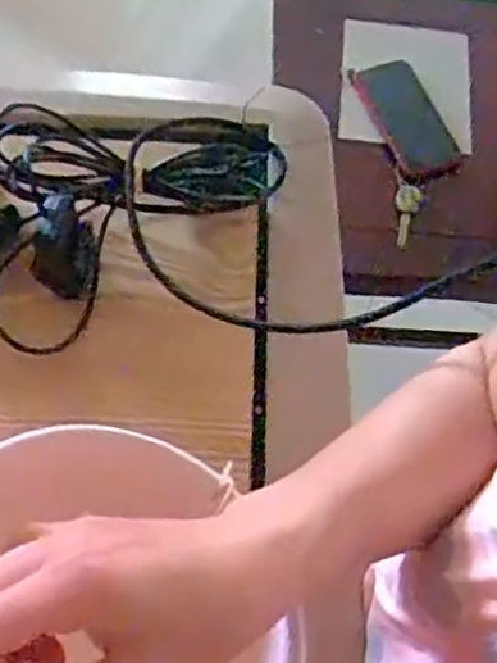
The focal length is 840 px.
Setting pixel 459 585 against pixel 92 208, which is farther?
pixel 92 208

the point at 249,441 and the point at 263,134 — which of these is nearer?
the point at 249,441

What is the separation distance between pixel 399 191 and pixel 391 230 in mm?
48

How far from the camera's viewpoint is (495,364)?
0.42 m

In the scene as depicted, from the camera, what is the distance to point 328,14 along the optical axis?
1.10 metres

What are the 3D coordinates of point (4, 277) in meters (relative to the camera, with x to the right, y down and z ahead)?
(-0.154, -0.034, 0.533)

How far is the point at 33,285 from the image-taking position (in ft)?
1.75

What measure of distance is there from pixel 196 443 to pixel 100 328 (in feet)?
0.32

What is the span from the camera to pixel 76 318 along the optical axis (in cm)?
53.8

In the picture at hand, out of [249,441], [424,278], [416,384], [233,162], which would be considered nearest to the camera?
[416,384]

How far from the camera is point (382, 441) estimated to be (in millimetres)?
409

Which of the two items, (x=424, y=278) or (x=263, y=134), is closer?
(x=263, y=134)

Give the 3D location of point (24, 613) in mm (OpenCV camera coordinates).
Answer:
(-76, 96, 289)

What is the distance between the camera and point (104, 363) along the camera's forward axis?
0.53 metres

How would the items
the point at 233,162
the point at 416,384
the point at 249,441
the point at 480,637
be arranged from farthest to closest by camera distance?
the point at 233,162 → the point at 249,441 → the point at 416,384 → the point at 480,637

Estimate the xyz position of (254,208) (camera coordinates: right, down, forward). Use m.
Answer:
(0.004, -0.084, 0.569)

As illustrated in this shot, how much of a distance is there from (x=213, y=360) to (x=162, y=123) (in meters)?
0.20

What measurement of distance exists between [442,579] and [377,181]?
2.148 ft

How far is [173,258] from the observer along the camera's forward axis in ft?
1.84

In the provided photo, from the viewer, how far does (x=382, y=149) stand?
100.2 centimetres

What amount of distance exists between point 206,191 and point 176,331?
9.8cm

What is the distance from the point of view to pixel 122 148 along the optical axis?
602 millimetres

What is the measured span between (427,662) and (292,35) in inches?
35.38
